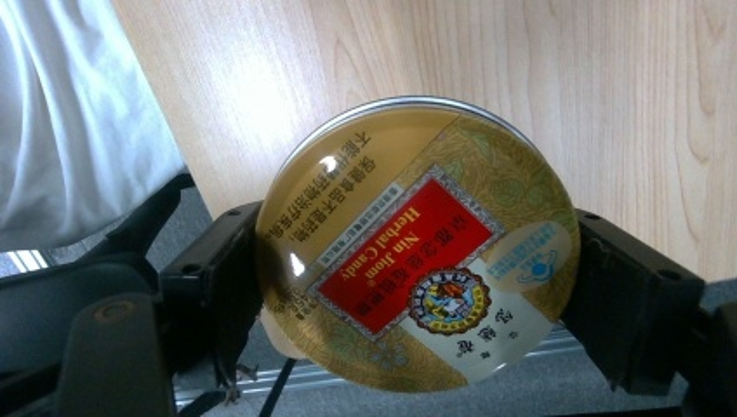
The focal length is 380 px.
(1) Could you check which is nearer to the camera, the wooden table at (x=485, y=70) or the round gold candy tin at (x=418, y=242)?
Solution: the round gold candy tin
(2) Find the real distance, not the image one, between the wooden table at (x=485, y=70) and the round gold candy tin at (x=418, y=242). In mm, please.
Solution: 196 mm
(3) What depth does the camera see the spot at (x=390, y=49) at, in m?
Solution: 0.233 m
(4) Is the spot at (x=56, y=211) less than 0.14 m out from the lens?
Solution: no
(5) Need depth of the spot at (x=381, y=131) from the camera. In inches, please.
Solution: 2.8 in
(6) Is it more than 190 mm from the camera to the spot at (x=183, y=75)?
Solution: yes
